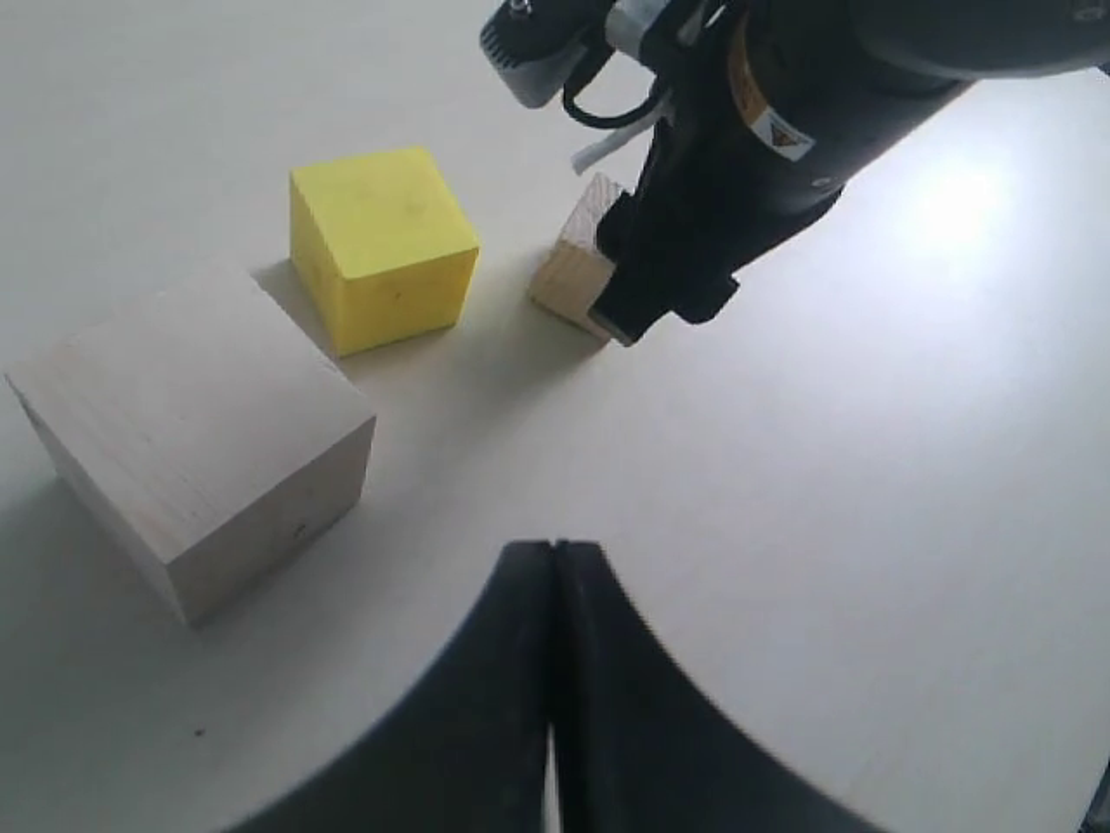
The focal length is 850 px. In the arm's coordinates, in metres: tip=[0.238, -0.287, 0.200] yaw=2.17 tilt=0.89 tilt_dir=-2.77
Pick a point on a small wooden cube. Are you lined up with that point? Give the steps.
Small wooden cube: at (195, 417)
Going straight down, the gripper lands at: (390, 757)
Gap right in the picture ~ -0.077 m
Gap up in the picture ~ 0.089 m
Picture right, in the arm's axes = (cos(yaw), sin(yaw)) = (cos(2.17), sin(2.17)) = (-0.564, 0.826)
Picture up, in the arm's axes = (-sin(yaw), cos(yaw)) = (-0.826, -0.564)
Move = gap right * picture right + gap up * picture up = -0.077 * (-0.564, 0.826) + 0.089 * (-0.826, -0.564) = (-0.030, -0.114) m
Target = tip + move = (0.238, -0.287) + (-0.030, -0.114) = (0.208, -0.401) m
Distance to move = sqrt((-0.030)**2 + (-0.114)**2) = 0.118 m
Lined up (within 0.02 m)? 0.118 >= 0.02, so no
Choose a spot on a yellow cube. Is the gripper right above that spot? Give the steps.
Yellow cube: at (384, 235)
Going straight down, the gripper lands at: (390, 757)
Gap right in the picture ~ -0.026 m
Gap up in the picture ~ 0.189 m
Picture right, in the arm's axes = (cos(yaw), sin(yaw)) = (cos(2.17), sin(2.17)) = (-0.564, 0.826)
Picture up, in the arm's axes = (-sin(yaw), cos(yaw)) = (-0.826, -0.564)
Move = gap right * picture right + gap up * picture up = -0.026 * (-0.564, 0.826) + 0.189 * (-0.826, -0.564) = (-0.141, -0.128) m
Target = tip + move = (0.238, -0.287) + (-0.141, -0.128) = (0.097, -0.415) m
Distance to move = sqrt((-0.141)**2 + (-0.128)**2) = 0.190 m
Lined up (within 0.02 m)? 0.190 >= 0.02, so no
